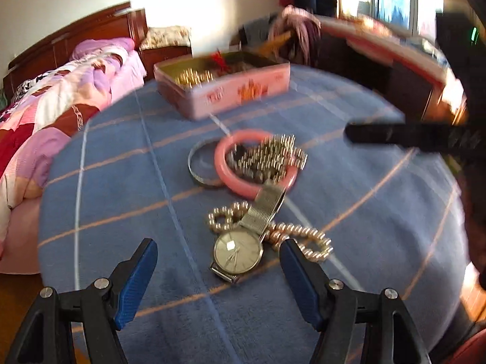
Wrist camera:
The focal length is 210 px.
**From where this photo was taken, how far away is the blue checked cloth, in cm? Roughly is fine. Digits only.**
19

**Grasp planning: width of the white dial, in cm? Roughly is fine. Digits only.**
3

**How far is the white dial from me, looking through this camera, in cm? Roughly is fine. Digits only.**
13

